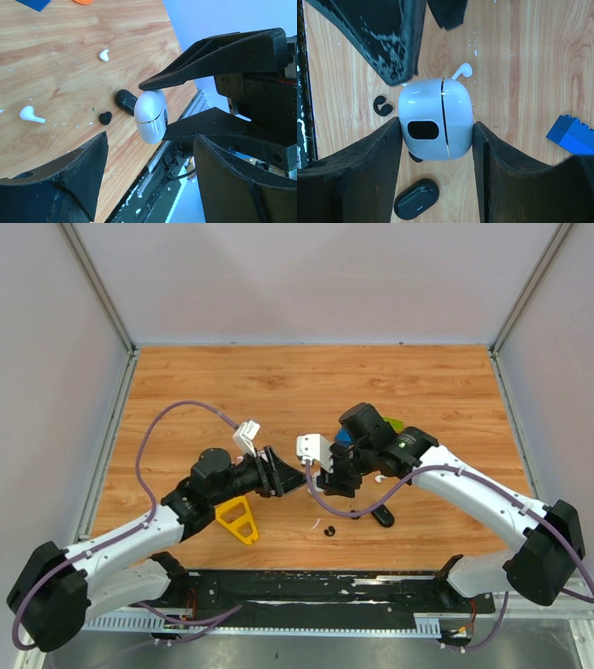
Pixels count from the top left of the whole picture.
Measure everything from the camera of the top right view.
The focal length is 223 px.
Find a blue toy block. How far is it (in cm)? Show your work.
Position in the image: (576, 134)
Edges: (569, 152), (587, 124)
Apparent size = √((587 − 569)² + (152 − 124)²) = 33 px
Actual size ≈ 4.3 cm
Depth = focal length × actual size ÷ apparent size = 223 × 4.3 ÷ 33 = 29.1 cm
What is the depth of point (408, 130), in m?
0.131
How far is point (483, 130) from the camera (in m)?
0.120
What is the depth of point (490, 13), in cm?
28.8
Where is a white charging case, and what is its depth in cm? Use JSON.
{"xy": [428, 103], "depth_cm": 12.3}
